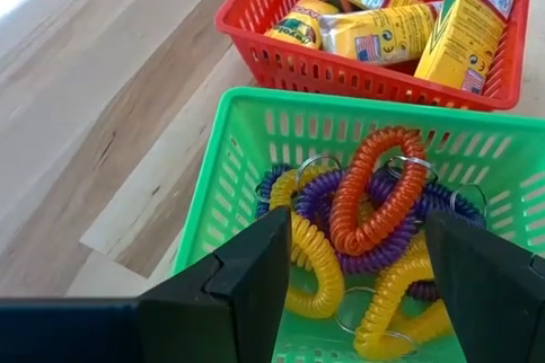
| the yellow packet at pixel column 295, row 29 forward offset from fingertips along the gripper's axis (cm) | 11.8 |
| left or right from the gripper to the yellow coil at pixel column 315, row 306 | left |
| EE-frame vertical error the yellow packet at pixel column 295, row 29 (cm) | up 5.6 |
| required lateral move for the red basket at pixel column 290, row 65 | left |
